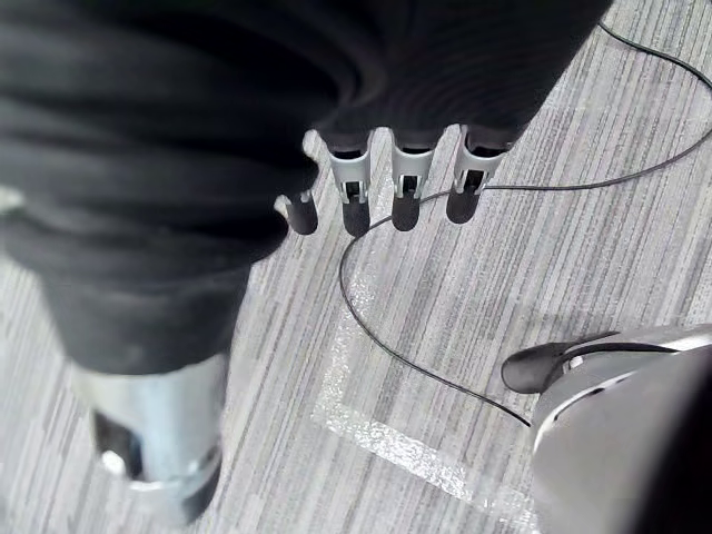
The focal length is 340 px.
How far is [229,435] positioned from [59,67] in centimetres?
78.5

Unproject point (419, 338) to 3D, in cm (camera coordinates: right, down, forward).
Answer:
(12.8, 10.3, 59.1)

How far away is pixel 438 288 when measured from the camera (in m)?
0.589

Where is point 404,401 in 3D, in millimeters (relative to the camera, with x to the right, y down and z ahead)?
(100, 211, 587)

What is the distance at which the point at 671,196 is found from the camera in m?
0.489

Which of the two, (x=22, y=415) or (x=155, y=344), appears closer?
(x=155, y=344)

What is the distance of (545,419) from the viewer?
22.9 centimetres

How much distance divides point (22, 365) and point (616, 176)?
1.557m

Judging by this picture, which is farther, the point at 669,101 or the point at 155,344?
the point at 669,101

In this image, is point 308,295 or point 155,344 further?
point 308,295

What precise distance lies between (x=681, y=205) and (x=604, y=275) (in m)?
0.144

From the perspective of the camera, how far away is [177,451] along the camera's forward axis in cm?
7.0

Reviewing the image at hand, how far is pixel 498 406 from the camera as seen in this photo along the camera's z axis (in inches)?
21.03

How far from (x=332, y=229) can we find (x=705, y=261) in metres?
0.582

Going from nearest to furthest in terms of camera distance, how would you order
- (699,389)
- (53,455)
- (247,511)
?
(699,389) → (247,511) → (53,455)

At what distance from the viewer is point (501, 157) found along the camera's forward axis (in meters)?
0.119

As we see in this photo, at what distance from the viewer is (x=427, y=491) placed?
1.831 feet

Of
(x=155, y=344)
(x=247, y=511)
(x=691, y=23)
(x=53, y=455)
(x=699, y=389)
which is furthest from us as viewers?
(x=53, y=455)

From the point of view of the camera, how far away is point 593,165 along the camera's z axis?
0.528 meters

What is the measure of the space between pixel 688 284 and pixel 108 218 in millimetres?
670

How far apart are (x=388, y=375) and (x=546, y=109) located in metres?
0.524

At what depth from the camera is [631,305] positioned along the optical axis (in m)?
0.492

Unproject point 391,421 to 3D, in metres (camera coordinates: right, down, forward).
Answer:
(0.078, 0.248, 0.591)
